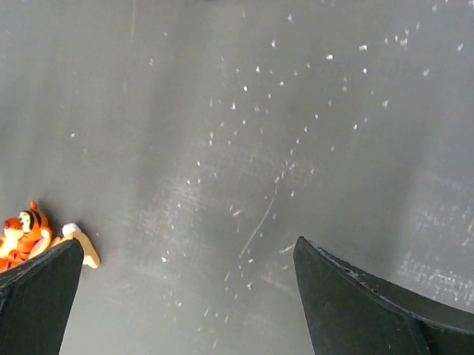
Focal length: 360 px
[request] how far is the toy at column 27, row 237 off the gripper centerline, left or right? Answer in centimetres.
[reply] 11.6 centimetres to the left to line up with the toy at column 27, row 237.
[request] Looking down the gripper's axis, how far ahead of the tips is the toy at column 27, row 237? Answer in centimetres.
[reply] The toy at column 27, row 237: 6.2 centimetres.
